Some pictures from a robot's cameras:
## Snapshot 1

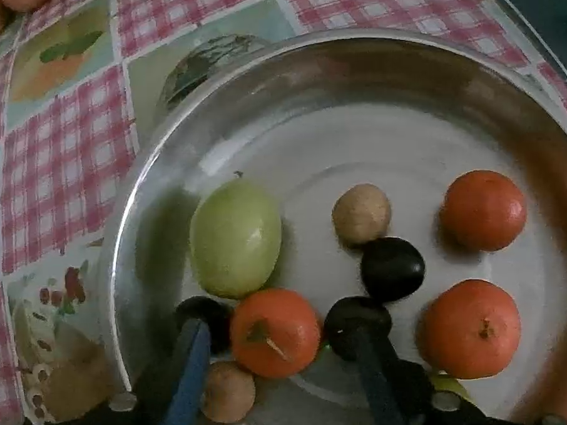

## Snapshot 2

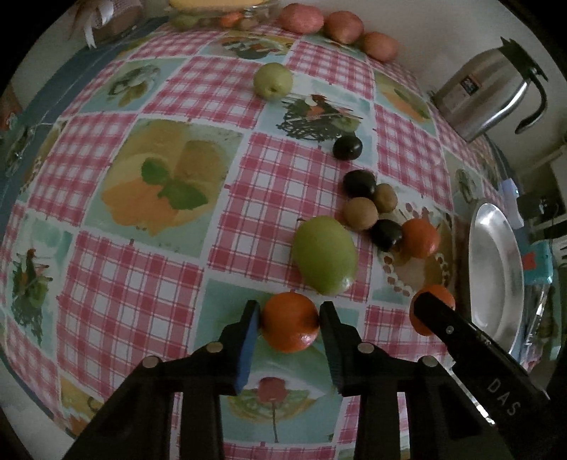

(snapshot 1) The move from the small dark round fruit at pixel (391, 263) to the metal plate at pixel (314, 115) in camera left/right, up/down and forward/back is 2.6cm to the left, 7.2cm up and 4.4cm forward.
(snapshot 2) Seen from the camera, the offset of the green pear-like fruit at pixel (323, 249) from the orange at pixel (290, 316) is 2.0cm to the right, 3.6cm up and 1.3cm forward.
